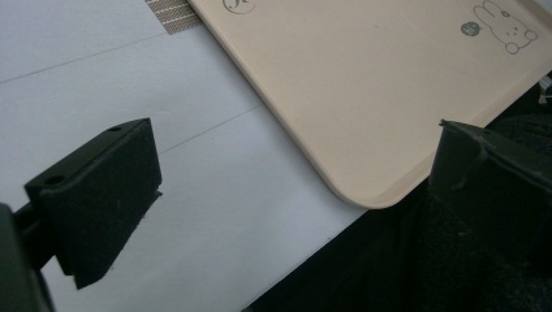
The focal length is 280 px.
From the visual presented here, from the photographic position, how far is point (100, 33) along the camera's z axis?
0.687 ft

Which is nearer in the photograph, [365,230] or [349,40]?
[365,230]

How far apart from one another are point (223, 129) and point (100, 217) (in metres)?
0.137

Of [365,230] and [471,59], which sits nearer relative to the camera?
[365,230]

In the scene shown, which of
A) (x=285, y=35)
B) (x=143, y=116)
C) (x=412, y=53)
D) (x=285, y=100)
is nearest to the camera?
(x=143, y=116)

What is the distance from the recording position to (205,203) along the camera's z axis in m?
0.174

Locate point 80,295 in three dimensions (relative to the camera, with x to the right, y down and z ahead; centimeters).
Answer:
(-9.8, 7.0, 14.1)

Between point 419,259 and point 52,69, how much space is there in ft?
0.937

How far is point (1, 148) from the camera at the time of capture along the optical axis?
0.528ft

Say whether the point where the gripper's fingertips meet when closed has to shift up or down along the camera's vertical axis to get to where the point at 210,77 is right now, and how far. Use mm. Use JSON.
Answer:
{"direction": "up", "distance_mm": 55}

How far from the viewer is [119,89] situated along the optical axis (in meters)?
0.193

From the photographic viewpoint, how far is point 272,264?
16.7cm

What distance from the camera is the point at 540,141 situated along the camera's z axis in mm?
250

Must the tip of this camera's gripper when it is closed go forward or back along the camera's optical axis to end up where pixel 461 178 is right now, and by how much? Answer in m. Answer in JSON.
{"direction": "back", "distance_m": 0.032}

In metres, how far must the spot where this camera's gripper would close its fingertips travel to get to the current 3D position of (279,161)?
0.090

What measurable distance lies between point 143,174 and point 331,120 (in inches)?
6.44

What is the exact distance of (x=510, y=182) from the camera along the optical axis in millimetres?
62

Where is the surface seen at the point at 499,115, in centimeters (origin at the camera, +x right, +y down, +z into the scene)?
(20.3, -3.7, 25.4)

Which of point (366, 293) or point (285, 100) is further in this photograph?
point (285, 100)

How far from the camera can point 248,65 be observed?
223 millimetres

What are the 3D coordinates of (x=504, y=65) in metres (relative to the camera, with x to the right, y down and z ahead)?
(0.241, -0.096, 0.296)

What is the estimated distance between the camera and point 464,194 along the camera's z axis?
7.5cm

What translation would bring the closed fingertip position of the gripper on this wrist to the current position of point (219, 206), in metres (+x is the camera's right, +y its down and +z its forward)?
(-0.040, 0.036, 0.067)

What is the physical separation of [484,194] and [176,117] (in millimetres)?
177

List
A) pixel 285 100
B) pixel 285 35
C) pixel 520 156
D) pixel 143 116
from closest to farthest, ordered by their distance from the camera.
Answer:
pixel 520 156
pixel 143 116
pixel 285 100
pixel 285 35

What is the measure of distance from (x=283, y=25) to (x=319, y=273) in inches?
8.06

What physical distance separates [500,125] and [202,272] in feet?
0.946
